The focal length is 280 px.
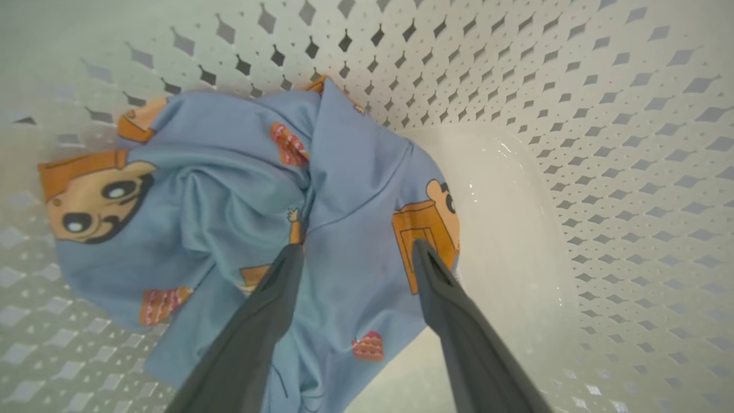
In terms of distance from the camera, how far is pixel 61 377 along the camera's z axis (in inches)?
4.23

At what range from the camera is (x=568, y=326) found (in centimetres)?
22.3

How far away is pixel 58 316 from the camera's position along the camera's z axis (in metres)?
0.110

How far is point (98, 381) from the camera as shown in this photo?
0.122 metres

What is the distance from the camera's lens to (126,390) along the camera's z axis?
0.133m

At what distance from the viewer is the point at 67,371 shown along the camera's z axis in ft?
0.362

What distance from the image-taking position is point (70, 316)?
0.115 metres

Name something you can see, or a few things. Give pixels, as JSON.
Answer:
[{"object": "clothes", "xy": [229, 190]}]
